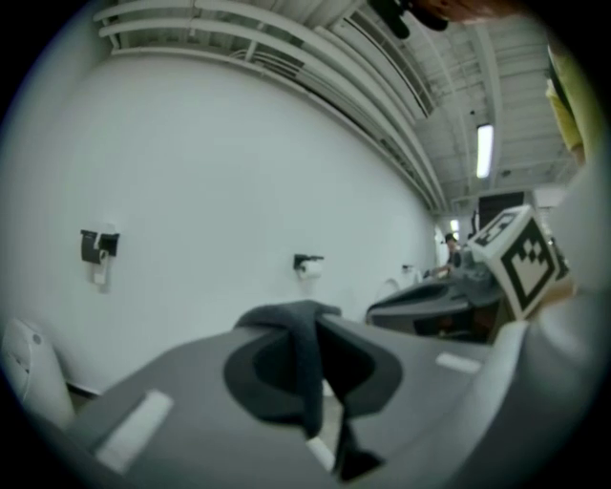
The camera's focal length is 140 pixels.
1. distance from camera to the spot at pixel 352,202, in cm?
120.5 cm.
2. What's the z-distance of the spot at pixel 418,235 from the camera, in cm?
230.9 cm.
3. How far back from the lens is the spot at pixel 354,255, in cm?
118.6 cm.
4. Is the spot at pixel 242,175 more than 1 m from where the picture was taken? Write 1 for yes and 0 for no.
0
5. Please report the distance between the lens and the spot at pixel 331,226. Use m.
1.052 m.
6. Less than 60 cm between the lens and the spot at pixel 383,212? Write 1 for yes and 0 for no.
0
